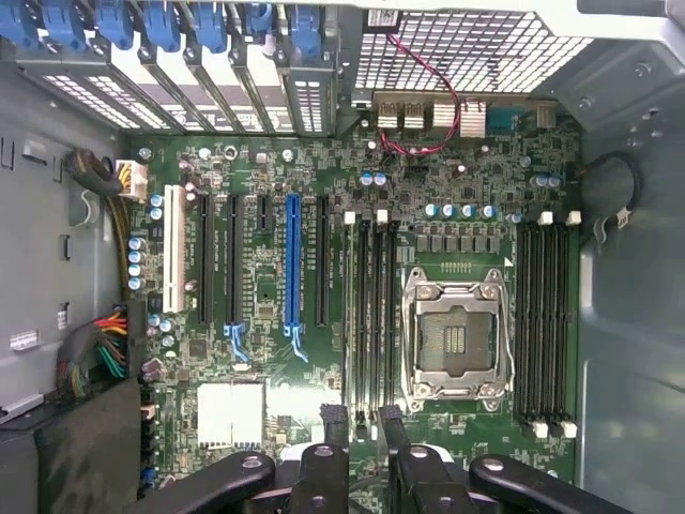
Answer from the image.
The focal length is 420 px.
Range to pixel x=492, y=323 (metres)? 0.305 m
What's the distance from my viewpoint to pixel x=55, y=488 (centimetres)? 19.3 cm
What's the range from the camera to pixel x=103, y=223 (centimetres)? 28.0 cm
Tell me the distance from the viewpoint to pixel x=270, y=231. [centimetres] 29.9 cm
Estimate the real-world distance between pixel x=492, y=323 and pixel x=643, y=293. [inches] 3.7 in
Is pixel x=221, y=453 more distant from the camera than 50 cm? no
